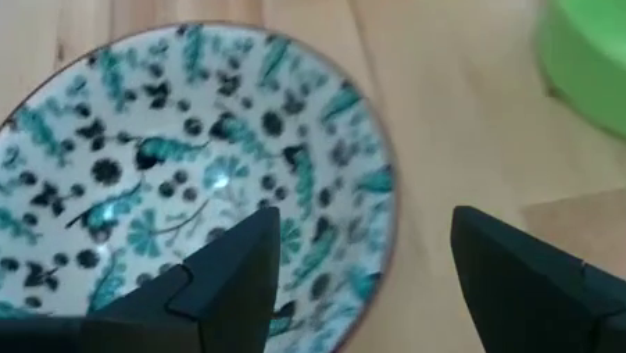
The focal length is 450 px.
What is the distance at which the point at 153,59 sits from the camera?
5.96 inches

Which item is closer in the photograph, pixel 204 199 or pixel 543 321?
pixel 543 321

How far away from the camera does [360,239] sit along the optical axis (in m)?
0.13

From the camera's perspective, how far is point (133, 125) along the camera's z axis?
6.42 inches

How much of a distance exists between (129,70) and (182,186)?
46 millimetres

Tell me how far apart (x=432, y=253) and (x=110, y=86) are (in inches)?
5.04

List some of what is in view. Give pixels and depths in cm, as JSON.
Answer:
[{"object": "blue-and-white patterned mini bowl", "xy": [171, 175], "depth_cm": 17.2}]

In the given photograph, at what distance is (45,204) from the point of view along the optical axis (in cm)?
14.5

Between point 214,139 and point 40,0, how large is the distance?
0.15 metres

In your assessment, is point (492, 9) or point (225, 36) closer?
point (225, 36)

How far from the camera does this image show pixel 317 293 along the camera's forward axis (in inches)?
5.46

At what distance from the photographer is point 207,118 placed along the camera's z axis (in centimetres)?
16.9

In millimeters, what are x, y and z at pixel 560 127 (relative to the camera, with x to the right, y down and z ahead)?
(105, -21, 186)

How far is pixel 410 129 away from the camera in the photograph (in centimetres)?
19.0

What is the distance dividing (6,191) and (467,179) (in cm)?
15.9

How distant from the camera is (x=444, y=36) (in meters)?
0.21

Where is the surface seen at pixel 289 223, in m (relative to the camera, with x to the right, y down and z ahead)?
(-0.008, 0.016, 0.162)

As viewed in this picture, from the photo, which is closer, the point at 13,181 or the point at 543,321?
the point at 543,321
